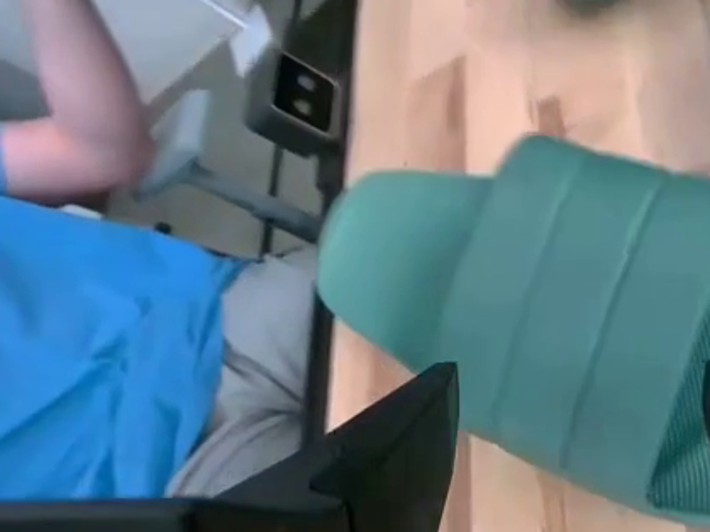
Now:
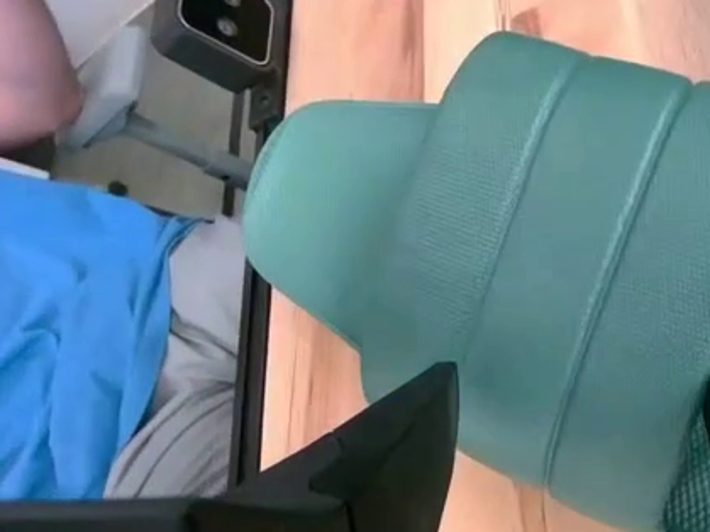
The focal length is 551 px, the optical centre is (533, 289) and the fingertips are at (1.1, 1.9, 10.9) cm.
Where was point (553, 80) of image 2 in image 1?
[569, 172]
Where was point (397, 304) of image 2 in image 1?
[454, 334]
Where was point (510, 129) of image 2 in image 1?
[539, 207]
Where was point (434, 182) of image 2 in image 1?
[483, 246]
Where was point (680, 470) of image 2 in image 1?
[660, 458]
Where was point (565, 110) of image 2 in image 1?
[578, 194]
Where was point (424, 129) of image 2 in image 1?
[470, 198]
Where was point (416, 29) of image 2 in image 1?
[458, 111]
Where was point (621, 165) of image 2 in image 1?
[616, 234]
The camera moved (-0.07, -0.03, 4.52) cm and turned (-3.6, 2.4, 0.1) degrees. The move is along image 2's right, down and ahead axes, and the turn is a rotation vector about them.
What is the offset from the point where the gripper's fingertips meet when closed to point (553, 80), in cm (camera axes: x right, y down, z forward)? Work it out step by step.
In image 1: (569, 172)
Lens distortion: small
Without the rotation = (569, 172) rotated by (3.6, -2.4, -0.1) degrees = (546, 135)
Shift in y = 135 − 80 = 55 px
Pixels from centre = 135 − 289 = -154 px
Depth = (focal length × move down − pixels from centre × move ahead) ÷ shift = (551 × (-0.03) − (-154) × 4.52) ÷ 55 = (-16.53 − (-696.08)) ÷ 55 = 679.55 ÷ 55 = 12.4 cm
Right of the camera = (x − centre x) × depth ÷ focal length = (553 − 533) × 12.4 ÷ 551 = 0.5 cm
Down from the camera = (y − centre y) × depth ÷ focal length = (80 − 289) × 12.4 ÷ 551 = -4.7 cm
Offset = (right, down, depth) − fingertips = (0.5, -4.7, 12.4) − (1.1, 1.9, 10.9) = (-0.6, -6.6, 1.5) cm
If I closed now, would that point be between the fingertips? no
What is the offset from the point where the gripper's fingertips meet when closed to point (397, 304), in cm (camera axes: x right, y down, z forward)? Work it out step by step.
In image 1: (454, 334)
Lens distortion: small
Without the rotation = (454, 334) rotated by (3.6, -2.4, -0.1) degrees = (431, 300)
Shift in x = 431 − 397 = 34 px
Pixels from centre = 431 − 533 = -102 px
Depth = (focal length × move right − pixels from centre × move ahead) ÷ shift = (551 × (-0.07) − (-102) × 4.52) ÷ 34 = (-38.57 − (-461.04)) ÷ 34 = 422.47 ÷ 34 = 12.4 cm
Right of the camera = (x − centre x) × depth ÷ focal length = (397 − 533) × 12.4 ÷ 551 = -3.1 cm
Down from the camera = (y − centre y) × depth ÷ focal length = (304 − 289) × 12.4 ÷ 551 = 0.3 cm
Offset = (right, down, depth) − fingertips = (-3.1, 0.3, 12.4) − (1.1, 1.9, 10.9) = (-4.2, -1.6, 1.5) cm
If I closed now, would that point be between the fingertips? no
